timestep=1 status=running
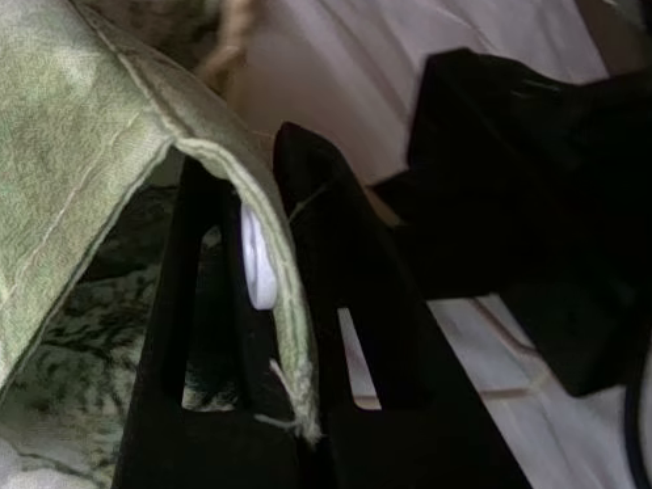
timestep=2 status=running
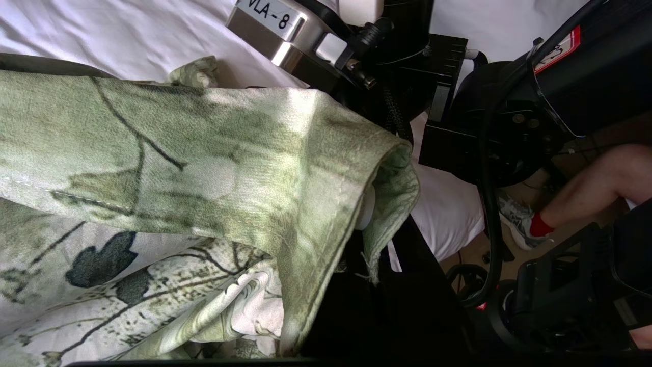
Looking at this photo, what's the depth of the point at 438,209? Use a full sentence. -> Along the camera's viewing axis, the point at 438,209 is 53.4 centimetres out.
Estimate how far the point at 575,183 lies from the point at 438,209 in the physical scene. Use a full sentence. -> The straight-line distance between the point at 438,209 and the point at 575,183 is 116.4 centimetres.
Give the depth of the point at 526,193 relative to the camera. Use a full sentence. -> The point at 526,193 is at a depth of 168.0 centimetres.
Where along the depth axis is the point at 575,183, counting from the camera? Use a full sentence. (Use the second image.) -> In camera coordinates, the point at 575,183 has a depth of 133.1 centimetres.
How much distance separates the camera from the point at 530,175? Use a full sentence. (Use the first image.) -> In camera coordinates, the point at 530,175 has a depth of 24.9 centimetres.
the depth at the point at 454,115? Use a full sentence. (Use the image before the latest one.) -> The distance between the camera and the point at 454,115 comes out to 27.0 centimetres.
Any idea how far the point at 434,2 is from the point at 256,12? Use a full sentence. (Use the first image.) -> The distance from the point at 434,2 to the point at 256,12 is 13.6 centimetres.
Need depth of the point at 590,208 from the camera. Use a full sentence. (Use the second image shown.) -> The point at 590,208 sits 131.3 centimetres from the camera.
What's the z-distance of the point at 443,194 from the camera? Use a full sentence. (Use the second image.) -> Relative to the camera, the point at 443,194 sits at a depth of 54.7 centimetres.
